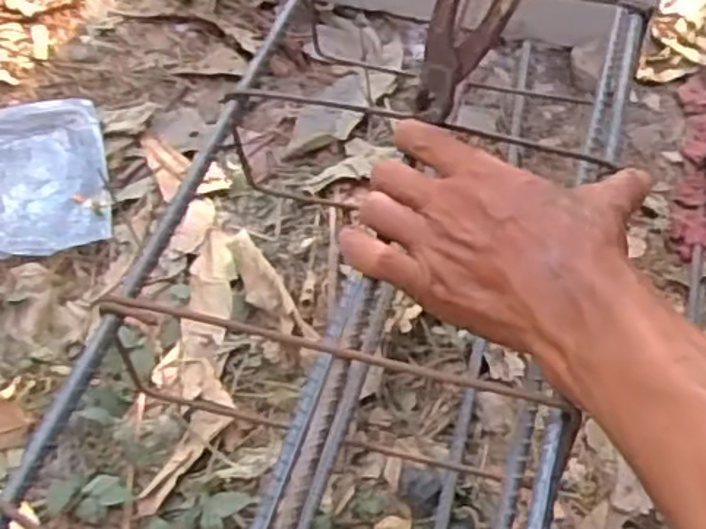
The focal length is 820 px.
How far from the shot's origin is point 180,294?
28.72 inches

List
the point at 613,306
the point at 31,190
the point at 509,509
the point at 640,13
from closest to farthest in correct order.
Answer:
the point at 613,306, the point at 509,509, the point at 640,13, the point at 31,190

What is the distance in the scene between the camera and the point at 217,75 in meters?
0.898

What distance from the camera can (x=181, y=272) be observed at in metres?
0.741

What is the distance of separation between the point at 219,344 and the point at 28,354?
0.157 meters

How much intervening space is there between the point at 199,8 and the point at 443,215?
626mm

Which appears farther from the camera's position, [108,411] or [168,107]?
[168,107]

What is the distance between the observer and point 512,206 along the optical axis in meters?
0.401

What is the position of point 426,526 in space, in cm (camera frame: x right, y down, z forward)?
(5.5, 19.6, 61.5)

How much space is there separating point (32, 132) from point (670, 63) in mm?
681

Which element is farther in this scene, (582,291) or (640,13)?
(640,13)

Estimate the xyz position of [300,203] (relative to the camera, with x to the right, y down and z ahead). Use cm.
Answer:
(-5.0, -5.8, 79.0)

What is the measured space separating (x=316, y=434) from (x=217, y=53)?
639mm

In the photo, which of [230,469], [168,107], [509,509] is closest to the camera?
[509,509]

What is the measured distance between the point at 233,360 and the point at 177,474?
0.105 m

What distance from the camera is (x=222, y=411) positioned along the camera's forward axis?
652mm

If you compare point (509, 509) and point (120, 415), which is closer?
point (509, 509)

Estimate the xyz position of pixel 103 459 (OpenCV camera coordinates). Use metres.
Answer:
(-0.190, 0.149, 0.636)

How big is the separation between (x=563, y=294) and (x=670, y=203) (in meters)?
0.482

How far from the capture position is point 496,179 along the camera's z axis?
1.354 ft

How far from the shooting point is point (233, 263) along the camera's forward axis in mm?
740

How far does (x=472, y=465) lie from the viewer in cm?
64.3

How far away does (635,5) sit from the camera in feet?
1.817
